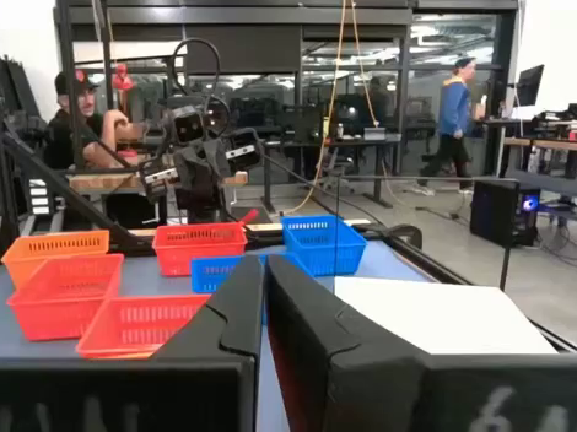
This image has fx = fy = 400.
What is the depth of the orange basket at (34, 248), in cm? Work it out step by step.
Physical span ≈ 15.6 cm
Opposite edges: (7, 267), (97, 231)
Span in pixels = sqrt((97 - 7)^2 + (267 - 231)^2) = 97 px
Depth = focal length * physical span / span in pixels = 400 * 15.6 / 97 = 64.3 cm
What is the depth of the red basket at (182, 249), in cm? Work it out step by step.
Physical span ≈ 13.9 cm
Opposite edges: (156, 251), (244, 246)
Span in pixels = sqrt((244 - 156)^2 + (251 - 246)^2) = 88 px
Depth = focal length * physical span / span in pixels = 400 * 13.9 / 88 = 63.2 cm
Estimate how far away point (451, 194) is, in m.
4.230
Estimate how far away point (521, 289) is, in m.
2.235
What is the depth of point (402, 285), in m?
0.495
